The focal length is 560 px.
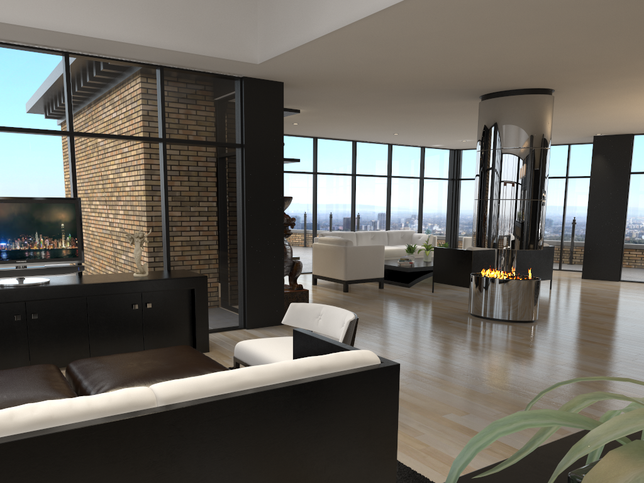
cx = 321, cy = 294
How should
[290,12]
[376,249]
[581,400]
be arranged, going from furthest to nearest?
[376,249]
[290,12]
[581,400]

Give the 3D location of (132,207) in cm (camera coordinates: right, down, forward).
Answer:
(-188, -86, 551)

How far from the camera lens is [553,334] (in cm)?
617

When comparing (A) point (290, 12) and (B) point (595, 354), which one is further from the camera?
(B) point (595, 354)

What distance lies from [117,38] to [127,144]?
41.1 inches

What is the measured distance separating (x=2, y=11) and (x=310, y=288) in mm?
6002

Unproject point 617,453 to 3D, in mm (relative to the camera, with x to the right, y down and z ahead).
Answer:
(198, 106, 372)

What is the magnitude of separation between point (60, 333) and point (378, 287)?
5770mm

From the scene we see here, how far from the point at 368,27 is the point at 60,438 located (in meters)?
3.72

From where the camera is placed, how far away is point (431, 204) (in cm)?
1316

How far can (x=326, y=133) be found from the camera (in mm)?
10556

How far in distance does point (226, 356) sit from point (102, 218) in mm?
1805

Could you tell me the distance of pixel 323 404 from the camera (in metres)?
2.16

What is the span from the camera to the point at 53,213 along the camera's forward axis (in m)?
4.68

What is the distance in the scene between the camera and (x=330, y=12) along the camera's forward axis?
431cm

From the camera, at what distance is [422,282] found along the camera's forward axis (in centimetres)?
1023

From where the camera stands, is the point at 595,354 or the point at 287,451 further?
the point at 595,354

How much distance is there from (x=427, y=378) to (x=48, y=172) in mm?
3847

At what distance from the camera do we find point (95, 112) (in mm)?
5200

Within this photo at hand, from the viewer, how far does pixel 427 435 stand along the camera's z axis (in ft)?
11.3

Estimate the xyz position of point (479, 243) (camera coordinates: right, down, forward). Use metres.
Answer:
(1.97, -0.64, 6.94)

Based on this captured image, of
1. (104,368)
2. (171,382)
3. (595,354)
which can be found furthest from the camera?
(595,354)

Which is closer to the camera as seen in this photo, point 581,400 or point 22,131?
point 581,400
